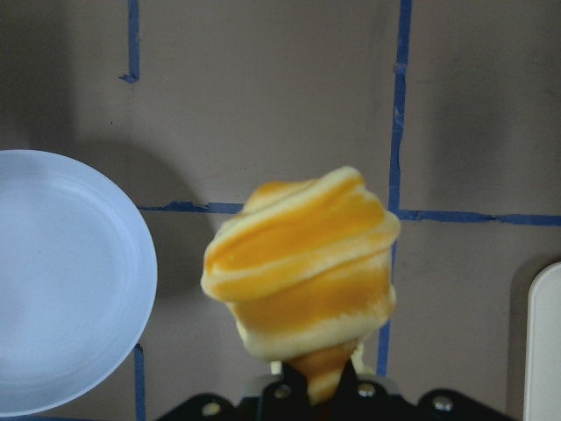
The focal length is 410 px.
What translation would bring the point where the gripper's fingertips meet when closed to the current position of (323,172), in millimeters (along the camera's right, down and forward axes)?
(26, -93, 219)

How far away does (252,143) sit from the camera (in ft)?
1.243

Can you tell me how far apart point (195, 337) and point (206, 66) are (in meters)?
0.263

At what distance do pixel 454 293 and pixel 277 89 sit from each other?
0.833 feet

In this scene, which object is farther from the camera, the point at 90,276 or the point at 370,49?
the point at 90,276

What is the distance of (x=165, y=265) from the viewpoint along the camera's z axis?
0.403 meters

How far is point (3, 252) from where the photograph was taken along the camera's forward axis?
15.16 inches

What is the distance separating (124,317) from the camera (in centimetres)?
37.9

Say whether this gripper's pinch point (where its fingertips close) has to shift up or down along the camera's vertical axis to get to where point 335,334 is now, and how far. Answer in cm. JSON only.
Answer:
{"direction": "up", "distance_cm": 2.2}

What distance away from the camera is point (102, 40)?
1.223 ft

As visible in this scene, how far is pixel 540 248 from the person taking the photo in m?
0.378

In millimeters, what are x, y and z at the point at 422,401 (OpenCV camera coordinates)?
(37, 51, 108)

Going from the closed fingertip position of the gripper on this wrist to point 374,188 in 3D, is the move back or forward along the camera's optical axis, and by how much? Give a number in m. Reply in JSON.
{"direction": "forward", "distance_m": 0.219}

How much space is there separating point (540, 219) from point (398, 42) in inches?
8.18

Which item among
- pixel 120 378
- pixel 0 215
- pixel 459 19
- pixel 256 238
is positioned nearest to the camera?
pixel 256 238

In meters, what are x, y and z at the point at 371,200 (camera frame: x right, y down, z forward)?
(0.027, -0.003, 0.122)

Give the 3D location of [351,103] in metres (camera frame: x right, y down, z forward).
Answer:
(0.063, -0.097, 0.369)

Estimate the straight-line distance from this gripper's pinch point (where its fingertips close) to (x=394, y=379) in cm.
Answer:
28.6

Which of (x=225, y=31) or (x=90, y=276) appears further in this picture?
(x=90, y=276)

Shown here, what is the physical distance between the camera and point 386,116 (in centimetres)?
36.9

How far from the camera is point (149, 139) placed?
1.258 ft

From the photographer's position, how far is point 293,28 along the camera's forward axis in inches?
14.28

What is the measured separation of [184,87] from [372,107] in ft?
0.568

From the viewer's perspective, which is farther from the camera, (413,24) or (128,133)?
(128,133)

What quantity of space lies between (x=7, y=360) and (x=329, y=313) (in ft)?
1.306

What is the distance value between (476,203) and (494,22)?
0.520ft

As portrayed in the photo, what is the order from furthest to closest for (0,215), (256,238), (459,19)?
(0,215) > (459,19) > (256,238)
